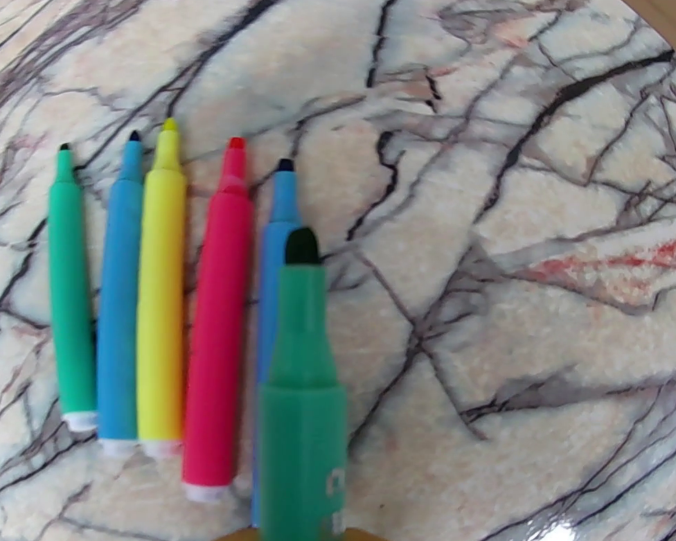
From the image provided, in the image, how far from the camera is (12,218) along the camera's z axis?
0.178 meters

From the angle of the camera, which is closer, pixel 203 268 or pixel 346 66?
pixel 203 268

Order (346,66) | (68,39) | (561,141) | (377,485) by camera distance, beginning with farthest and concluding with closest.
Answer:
(68,39), (346,66), (561,141), (377,485)

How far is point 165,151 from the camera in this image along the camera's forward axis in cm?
16.1

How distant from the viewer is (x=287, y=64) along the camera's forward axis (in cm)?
17.7

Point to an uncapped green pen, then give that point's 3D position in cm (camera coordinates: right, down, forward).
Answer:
(302, 409), at (-0.5, 2.1, 6.8)

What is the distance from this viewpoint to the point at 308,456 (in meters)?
0.067

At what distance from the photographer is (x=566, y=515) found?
11.8 cm

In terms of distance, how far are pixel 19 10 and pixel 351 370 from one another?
13.41 inches

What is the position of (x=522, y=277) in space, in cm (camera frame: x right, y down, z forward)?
(6.0, 0.2, 14.2)

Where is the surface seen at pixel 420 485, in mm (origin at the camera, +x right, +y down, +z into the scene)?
(26, 64, 128)

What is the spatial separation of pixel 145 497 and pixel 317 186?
125 mm

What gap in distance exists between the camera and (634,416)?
12.3 cm

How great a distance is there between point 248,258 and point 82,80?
0.477 feet

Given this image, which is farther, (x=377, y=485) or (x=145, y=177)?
(x=145, y=177)

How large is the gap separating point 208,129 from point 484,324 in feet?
0.409

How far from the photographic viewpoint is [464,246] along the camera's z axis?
0.482 feet

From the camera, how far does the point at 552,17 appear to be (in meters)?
0.169
